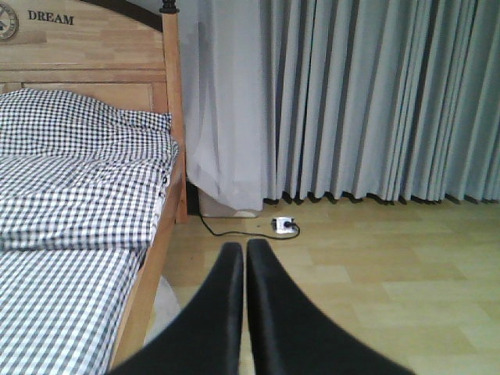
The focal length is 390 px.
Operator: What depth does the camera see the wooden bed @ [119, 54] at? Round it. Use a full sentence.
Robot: The wooden bed @ [119, 54] appears at a camera distance of 171 centimetres.
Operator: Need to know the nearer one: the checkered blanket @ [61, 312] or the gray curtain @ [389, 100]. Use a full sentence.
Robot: Weighing the checkered blanket @ [61, 312] against the gray curtain @ [389, 100] for camera distance, the nearer is the checkered blanket.
